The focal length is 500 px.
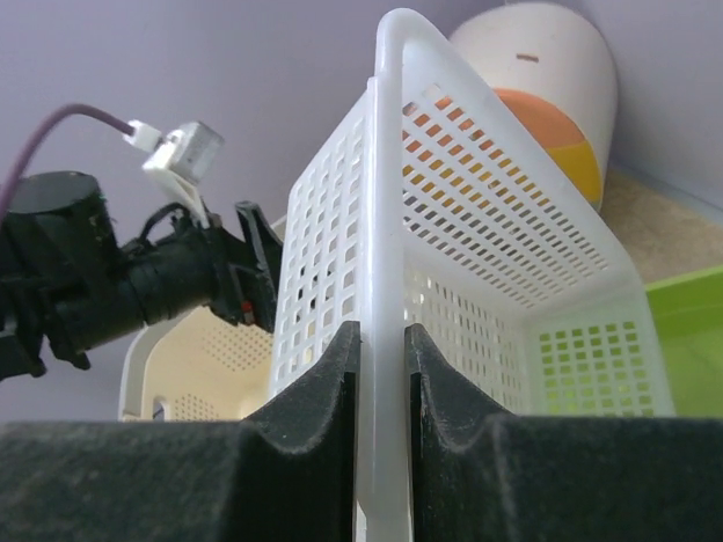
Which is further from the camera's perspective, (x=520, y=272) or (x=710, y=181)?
(x=710, y=181)

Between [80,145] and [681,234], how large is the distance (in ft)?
2.295

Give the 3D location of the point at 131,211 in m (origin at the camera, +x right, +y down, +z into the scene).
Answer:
(-0.292, -0.076, 0.652)

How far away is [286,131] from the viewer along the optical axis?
67.4 centimetres

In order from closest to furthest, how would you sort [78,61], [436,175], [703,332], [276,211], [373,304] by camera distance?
[373,304] → [436,175] → [703,332] → [78,61] → [276,211]

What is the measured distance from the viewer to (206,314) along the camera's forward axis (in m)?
0.667

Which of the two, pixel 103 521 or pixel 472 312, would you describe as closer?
pixel 103 521

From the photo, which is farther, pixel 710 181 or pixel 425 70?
pixel 710 181

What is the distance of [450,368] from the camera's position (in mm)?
103

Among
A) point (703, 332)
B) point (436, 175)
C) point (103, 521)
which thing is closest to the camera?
point (103, 521)

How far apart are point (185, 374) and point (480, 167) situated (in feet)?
1.731

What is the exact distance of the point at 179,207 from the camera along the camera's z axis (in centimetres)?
37.5

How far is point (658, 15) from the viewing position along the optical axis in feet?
1.547

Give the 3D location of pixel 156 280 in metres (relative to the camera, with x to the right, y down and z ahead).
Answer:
(-0.144, 0.007, 0.361)

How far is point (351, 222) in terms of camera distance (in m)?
0.180

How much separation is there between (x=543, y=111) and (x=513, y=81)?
0.137 feet

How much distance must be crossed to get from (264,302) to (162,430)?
1.148 ft

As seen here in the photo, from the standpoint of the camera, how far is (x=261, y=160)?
682 mm

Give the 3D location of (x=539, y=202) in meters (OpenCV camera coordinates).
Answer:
(0.103, -0.040, 0.283)

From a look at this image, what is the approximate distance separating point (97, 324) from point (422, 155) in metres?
0.246

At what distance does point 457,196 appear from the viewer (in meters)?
0.270

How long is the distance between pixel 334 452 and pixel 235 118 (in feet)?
2.067

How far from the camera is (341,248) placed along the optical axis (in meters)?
0.181
